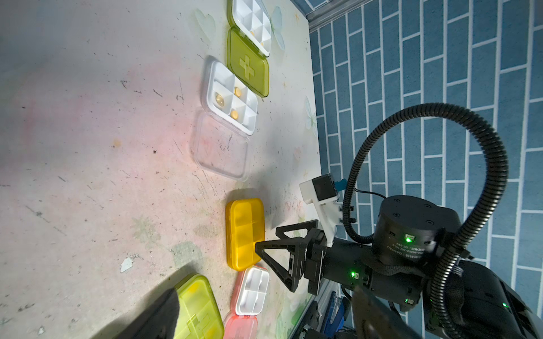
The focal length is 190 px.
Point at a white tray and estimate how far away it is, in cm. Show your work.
Location: (223, 80)
Edge pixels: (209, 79), (255, 123)
Size in the image = √((255 − 209)² + (123 − 79)²) = 64 px
Actual size ≈ 9.0 cm
Distance from the camera = focal length × actual size / size in the image = 190 × 9.0 / 64 = 26.7 cm
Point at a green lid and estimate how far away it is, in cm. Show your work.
Location: (247, 65)
Edge pixels: (227, 42), (269, 84)
Size in the image = √((269 − 227)² + (84 − 42)²) = 59 px
Actual size ≈ 9.4 cm
Distance from the camera = focal length × actual size / size in the image = 190 × 9.4 / 59 = 30.3 cm
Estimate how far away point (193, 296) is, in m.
0.21
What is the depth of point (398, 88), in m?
0.51
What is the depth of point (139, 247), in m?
0.19
